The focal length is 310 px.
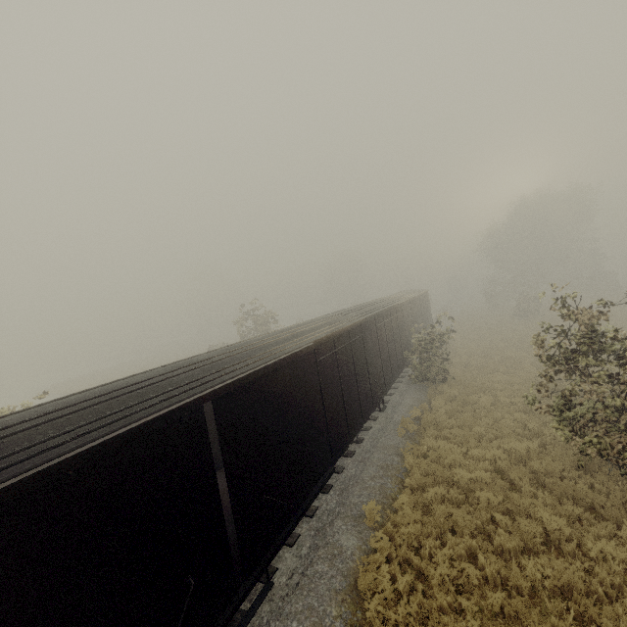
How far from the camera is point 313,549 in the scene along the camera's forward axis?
771 centimetres

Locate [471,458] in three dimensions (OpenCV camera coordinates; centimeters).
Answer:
(556, 507, 1101)

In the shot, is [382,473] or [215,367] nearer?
[215,367]

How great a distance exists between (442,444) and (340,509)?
15.7ft

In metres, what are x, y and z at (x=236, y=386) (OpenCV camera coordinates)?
(-1.40, 1.33, 5.71)

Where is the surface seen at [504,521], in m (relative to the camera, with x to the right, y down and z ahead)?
(4.73, 5.17, 7.79)

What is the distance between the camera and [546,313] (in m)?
34.5

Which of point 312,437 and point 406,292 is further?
point 406,292

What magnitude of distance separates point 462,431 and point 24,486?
516 inches

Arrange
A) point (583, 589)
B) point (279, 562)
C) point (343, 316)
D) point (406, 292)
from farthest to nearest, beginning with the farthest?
point (406, 292), point (343, 316), point (279, 562), point (583, 589)

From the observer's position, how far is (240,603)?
5250 mm

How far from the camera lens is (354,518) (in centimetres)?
859

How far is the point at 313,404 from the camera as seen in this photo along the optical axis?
8.41m

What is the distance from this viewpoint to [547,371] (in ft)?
27.5

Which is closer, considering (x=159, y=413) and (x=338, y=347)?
(x=159, y=413)

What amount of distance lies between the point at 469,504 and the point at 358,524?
341 cm

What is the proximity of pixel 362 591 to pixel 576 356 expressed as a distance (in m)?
7.29

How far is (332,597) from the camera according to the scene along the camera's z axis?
6.53 meters

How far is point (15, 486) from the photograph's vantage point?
2986 millimetres

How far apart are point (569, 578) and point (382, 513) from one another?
4.10 metres

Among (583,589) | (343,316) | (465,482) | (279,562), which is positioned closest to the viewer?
(583,589)
